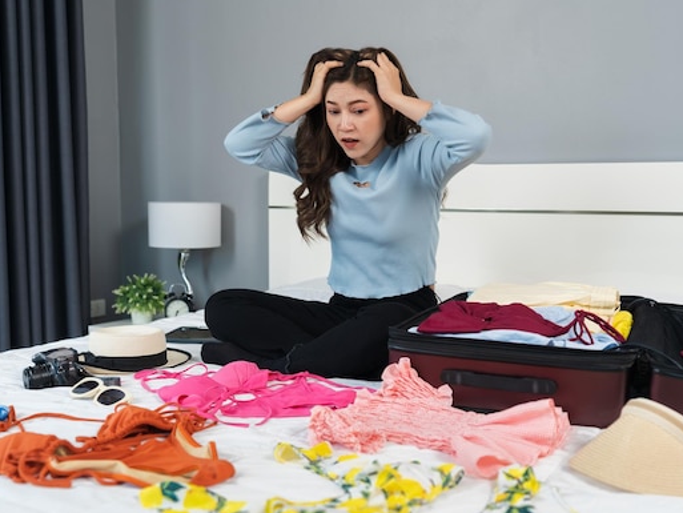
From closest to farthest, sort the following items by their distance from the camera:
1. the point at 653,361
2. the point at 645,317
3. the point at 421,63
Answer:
the point at 653,361 < the point at 645,317 < the point at 421,63

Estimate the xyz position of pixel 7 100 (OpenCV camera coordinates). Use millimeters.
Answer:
(-1372, -640, 2851)

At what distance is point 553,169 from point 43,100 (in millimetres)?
2117

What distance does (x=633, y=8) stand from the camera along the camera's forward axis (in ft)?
7.55

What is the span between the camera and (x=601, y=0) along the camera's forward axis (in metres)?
2.35

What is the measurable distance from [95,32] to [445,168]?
2.45 m

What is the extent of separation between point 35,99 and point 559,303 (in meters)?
2.41

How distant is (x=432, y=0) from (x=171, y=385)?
6.40ft

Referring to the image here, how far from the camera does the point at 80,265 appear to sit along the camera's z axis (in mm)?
3132

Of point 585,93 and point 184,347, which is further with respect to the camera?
point 585,93

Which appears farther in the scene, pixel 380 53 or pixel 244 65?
pixel 244 65

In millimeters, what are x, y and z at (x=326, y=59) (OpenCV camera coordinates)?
(-38, -520, 1797)

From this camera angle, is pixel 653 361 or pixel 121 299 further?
pixel 121 299

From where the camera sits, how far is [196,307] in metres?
3.38

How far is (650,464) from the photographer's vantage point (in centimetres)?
88

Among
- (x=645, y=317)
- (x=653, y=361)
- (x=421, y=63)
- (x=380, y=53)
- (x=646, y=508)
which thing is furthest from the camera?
(x=421, y=63)

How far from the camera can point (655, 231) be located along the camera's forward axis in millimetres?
2234

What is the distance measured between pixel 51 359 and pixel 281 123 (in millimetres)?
829

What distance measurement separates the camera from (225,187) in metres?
3.28

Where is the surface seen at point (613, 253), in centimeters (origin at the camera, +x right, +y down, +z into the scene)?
(94, -1, 231)

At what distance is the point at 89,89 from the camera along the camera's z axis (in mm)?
3431

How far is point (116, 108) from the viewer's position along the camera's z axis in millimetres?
3557

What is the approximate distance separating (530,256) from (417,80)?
0.86 metres
